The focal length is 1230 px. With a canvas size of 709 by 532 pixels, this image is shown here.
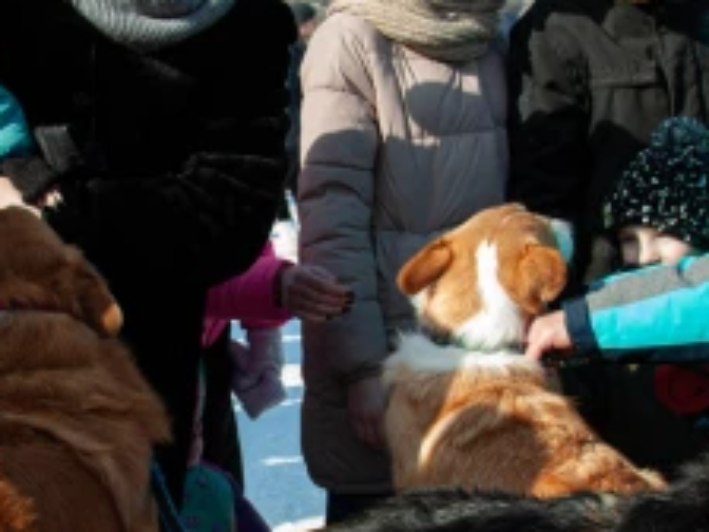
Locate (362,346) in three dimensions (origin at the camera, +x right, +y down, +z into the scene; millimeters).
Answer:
(19, 252, 3825)

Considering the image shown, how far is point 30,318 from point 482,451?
4.25 ft

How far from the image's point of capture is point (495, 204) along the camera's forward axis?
4.15 metres

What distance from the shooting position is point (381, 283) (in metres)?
4.09

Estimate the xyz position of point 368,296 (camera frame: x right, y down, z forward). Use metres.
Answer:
(0.04, 0.09, 3.82)

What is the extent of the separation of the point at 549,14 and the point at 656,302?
1.34 meters

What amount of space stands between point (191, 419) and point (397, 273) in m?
0.84

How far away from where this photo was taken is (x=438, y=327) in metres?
3.78

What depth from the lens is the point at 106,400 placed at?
2.72m

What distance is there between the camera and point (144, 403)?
283 cm

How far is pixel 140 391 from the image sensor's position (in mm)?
2877

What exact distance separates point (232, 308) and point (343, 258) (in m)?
0.38

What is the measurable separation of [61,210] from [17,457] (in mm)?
971

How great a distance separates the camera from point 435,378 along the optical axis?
3.66 metres

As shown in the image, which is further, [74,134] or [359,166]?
[359,166]

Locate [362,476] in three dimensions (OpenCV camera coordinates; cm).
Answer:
(2, 71, 411)

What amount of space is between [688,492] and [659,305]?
0.85 metres

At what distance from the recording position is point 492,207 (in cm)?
404

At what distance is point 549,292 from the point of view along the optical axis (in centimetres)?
363
